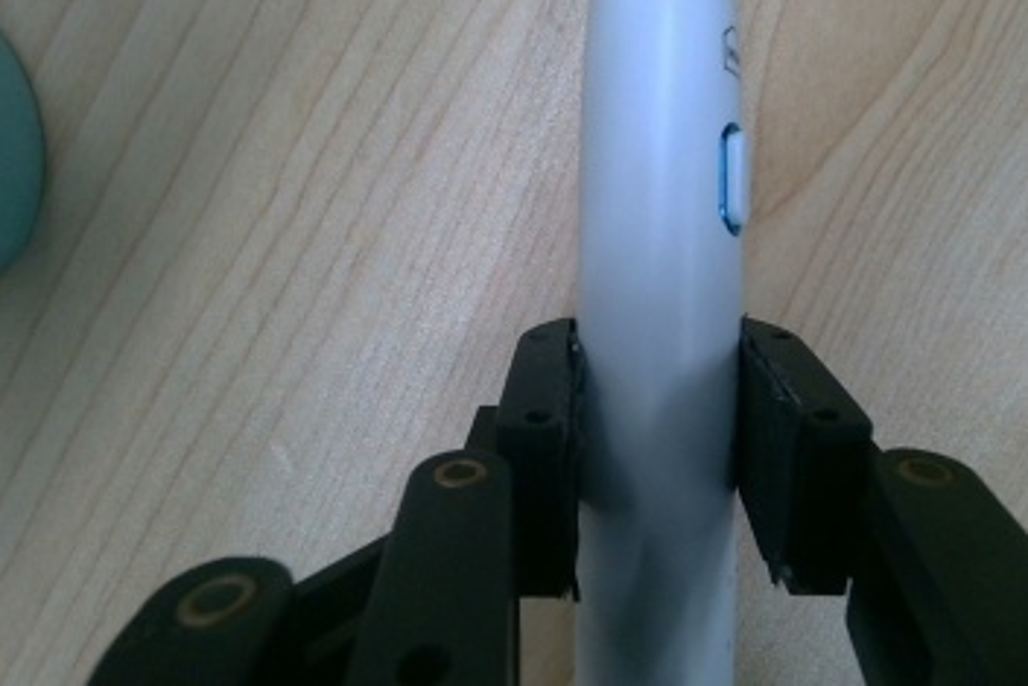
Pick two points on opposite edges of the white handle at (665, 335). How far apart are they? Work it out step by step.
True size ≈ 2.2 cm
Edge pixels: (579, 333), (736, 337)
Size in the image = sqrt((736 - 579)^2 + (337 - 333)^2) = 157 px
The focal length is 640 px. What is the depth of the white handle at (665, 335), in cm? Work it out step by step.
Distance from the camera = focal length * true size / size in the image = 640 * 2.2 / 157 = 9.0 cm
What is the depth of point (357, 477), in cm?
11.4
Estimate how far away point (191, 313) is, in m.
0.11
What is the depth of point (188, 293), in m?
0.11
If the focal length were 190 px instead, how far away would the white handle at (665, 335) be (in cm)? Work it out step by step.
Distance from the camera = focal length * true size / size in the image = 190 * 2.2 / 157 = 2.7 cm
